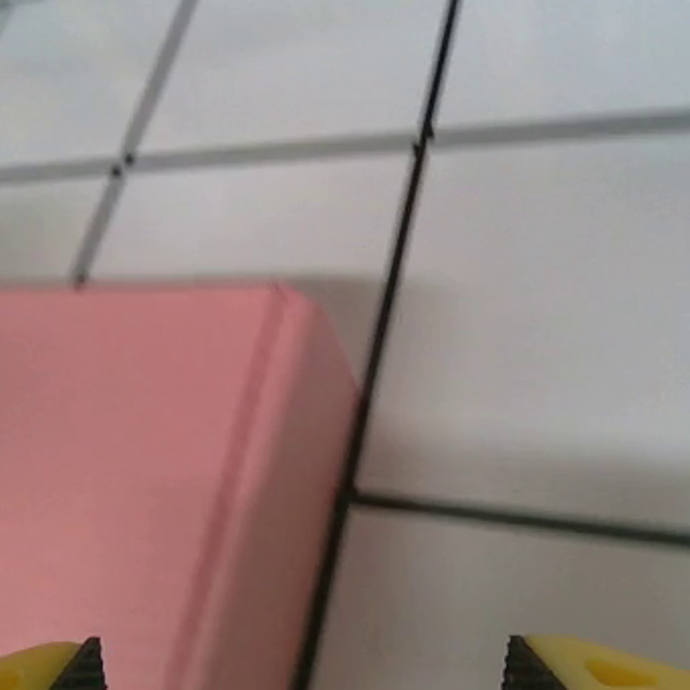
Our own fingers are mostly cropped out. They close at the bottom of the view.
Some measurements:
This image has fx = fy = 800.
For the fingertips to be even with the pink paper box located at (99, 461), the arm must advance 6.4 cm.
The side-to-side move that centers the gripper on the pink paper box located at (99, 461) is 3.8 cm to the left.
